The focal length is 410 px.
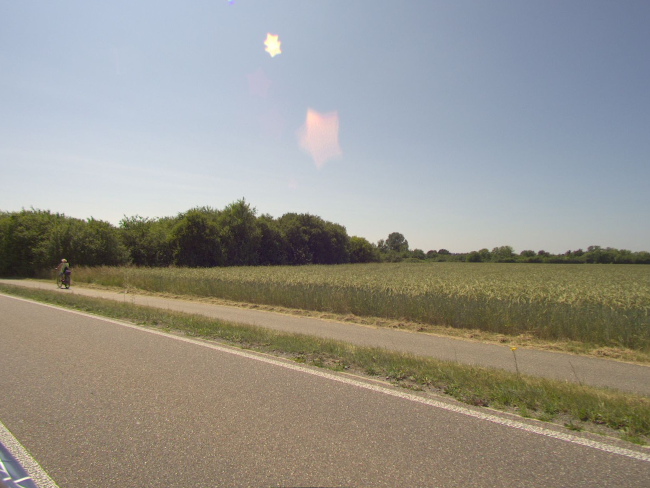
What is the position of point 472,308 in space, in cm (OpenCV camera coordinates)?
(398, 170, 1114)

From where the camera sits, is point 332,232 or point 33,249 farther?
point 332,232

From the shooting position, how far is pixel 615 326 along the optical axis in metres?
9.18

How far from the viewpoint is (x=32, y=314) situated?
936 centimetres

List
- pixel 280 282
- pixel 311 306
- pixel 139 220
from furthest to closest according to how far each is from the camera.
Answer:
pixel 139 220
pixel 280 282
pixel 311 306

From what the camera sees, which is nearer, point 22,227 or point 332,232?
point 22,227

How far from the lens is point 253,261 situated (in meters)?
43.2

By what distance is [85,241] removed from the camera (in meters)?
32.7

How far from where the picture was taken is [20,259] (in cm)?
3242

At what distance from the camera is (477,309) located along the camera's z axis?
11050 mm

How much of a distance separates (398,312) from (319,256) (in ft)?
133

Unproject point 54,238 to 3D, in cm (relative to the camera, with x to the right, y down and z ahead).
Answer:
(-2165, -39, 3171)

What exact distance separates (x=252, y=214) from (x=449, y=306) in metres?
38.4

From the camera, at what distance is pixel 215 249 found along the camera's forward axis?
136 feet

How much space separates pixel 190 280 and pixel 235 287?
3.75 metres

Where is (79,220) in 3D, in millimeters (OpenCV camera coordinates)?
(-22185, -2042, 35874)

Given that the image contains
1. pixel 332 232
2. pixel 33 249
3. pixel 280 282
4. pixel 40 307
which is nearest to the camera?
pixel 40 307

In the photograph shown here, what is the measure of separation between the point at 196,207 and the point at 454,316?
4592 cm

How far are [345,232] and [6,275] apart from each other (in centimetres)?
4553

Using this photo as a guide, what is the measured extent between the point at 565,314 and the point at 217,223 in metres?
41.9

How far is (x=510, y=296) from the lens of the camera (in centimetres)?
1061

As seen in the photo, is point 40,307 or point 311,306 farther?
point 311,306

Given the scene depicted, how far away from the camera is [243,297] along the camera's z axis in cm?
1690
